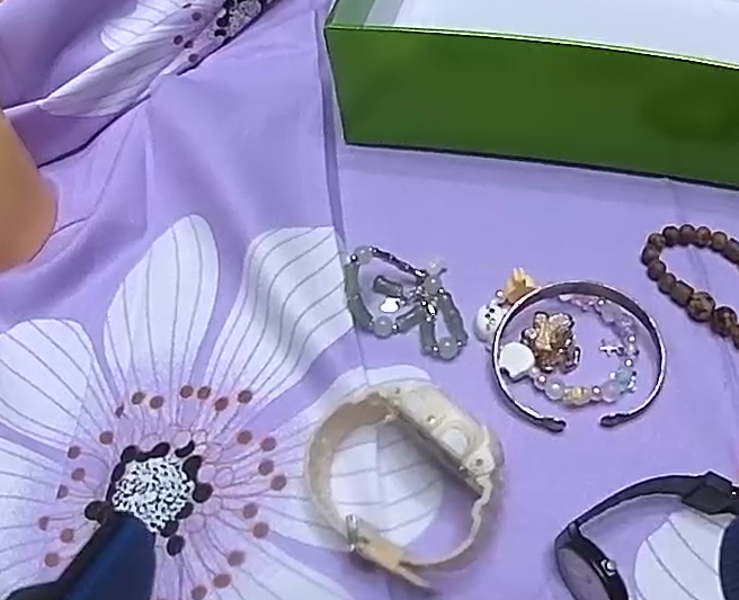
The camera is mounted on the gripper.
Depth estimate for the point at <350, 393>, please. 26.2 centimetres
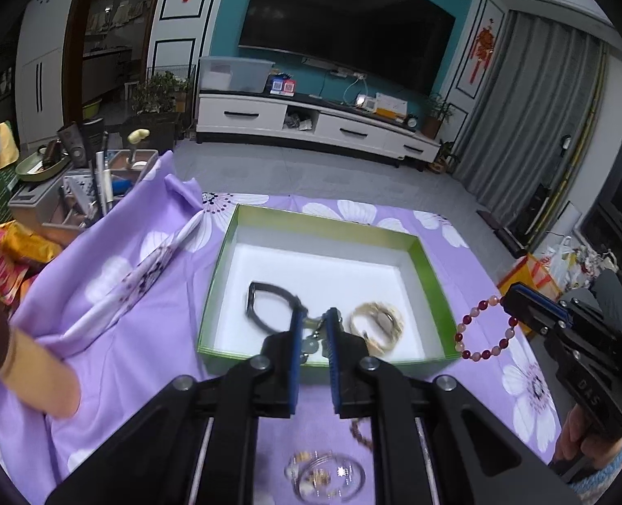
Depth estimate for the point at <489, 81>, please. 162.3 centimetres
